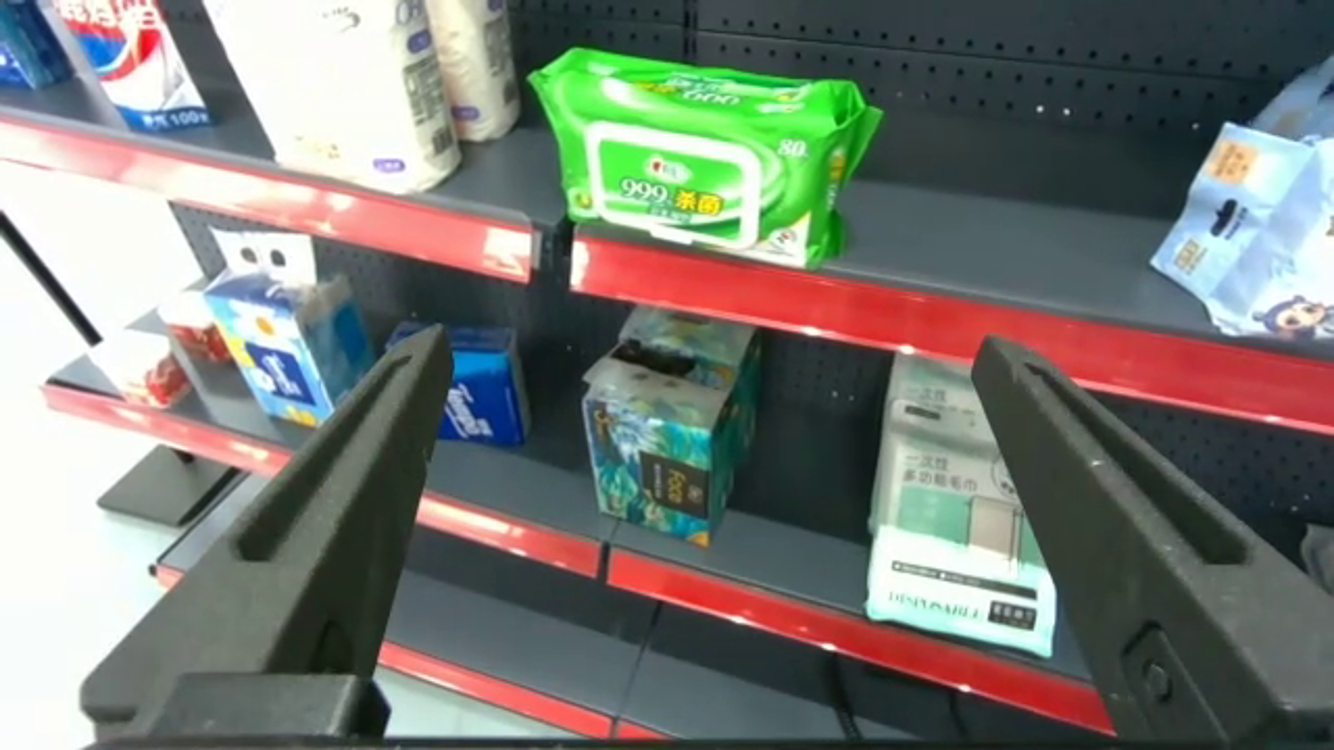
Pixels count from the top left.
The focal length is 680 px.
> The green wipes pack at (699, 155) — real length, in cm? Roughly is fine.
It comes to about 20 cm.
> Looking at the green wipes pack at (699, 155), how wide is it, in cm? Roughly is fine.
Something like 12 cm.
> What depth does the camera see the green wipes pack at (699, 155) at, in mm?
Estimated at 431 mm.
